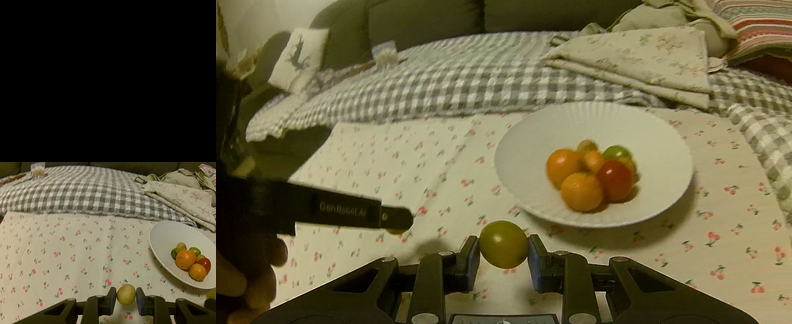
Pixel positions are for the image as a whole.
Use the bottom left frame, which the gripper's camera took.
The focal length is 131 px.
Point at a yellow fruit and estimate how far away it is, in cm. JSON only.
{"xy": [125, 294], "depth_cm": 14.6}
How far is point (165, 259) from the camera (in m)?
0.27
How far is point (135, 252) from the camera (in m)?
0.29
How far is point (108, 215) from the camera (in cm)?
36.0
